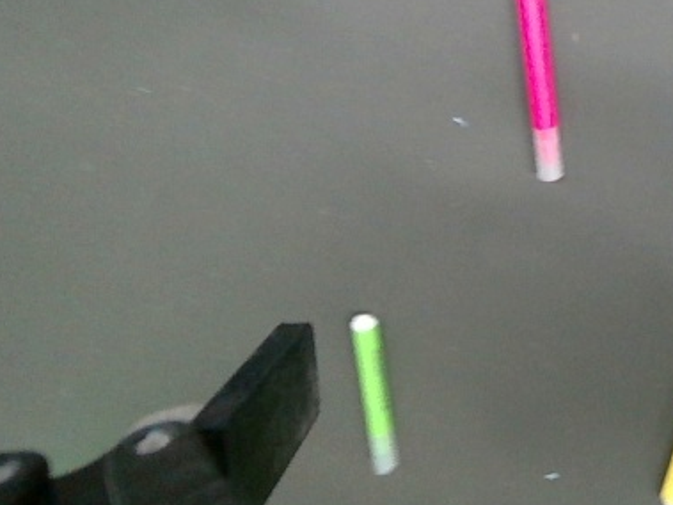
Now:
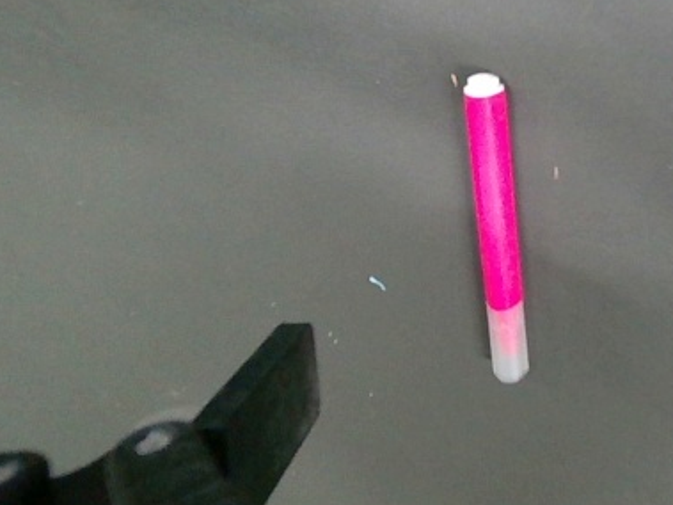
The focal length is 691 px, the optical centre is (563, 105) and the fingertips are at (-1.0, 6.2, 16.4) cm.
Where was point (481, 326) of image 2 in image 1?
[529, 148]
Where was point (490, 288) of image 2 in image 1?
[535, 115]
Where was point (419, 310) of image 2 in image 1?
[488, 138]
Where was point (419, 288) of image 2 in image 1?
[488, 122]
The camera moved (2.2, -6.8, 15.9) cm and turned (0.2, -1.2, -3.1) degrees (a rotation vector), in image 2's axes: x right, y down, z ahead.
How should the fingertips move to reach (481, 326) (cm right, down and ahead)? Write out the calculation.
Same point in image 1: (529, 148)
Lens distortion: small
With the camera's turn undone = (529, 148) rotated by (-0.2, 1.2, 3.1) degrees = (541, 149)
Shift in y = 149 − 326 = -177 px
Pixels from centre = 149 − 105 = 44 px
Depth = (focal length × move down − pixels from centre × move ahead) / shift = (691 × (-6.8) − 44 × 15.9) / (-177) = (-4698.8 − 699.6) / (-177) = -5398.4 / (-177) = 30.5 cm
Right of the camera = (x − centre x) × depth / focal length = (481 − 563) × 30.5 / 691 = -3.6 cm
Down from the camera = (y − centre y) × depth / focal length = (326 − 105) × 30.5 / 691 = 9.8 cm
Offset = (right, down, depth) − fingertips = (-3.6, 9.8, 30.5) − (-1.0, 6.2, 16.4) = (-2.6, 3.6, 14.1) cm
Would the fingertips close on that exact spot? no
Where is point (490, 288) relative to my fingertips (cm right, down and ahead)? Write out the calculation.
Same point in image 1: (535, 115)
Lens distortion: small
With the camera's turn undone = (535, 115) rotated by (-0.2, 1.2, 3.1) degrees = (549, 116)
Shift in y = 116 − 288 = -172 px
Pixels from centre = 116 − 105 = 11 px
Depth = (focal length × move down − pixels from centre × move ahead) / shift = (691 × (-6.8) − 11 × 15.9) / (-172) = (-4698.8 − 174.9) / (-172) = -4873.7 / (-172) = 28.3 cm
Right of the camera = (x − centre x) × depth / focal length = (490 − 563) × 28.3 / 691 = -3.0 cm
Down from the camera = (y − centre y) × depth / focal length = (288 − 105) × 28.3 / 691 = 7.5 cm
Offset = (right, down, depth) − fingertips = (-3.0, 7.5, 28.3) − (-1.0, 6.2, 16.4) = (-2.0, 1.3, 11.9) cm
Would the fingertips close on that exact spot? no
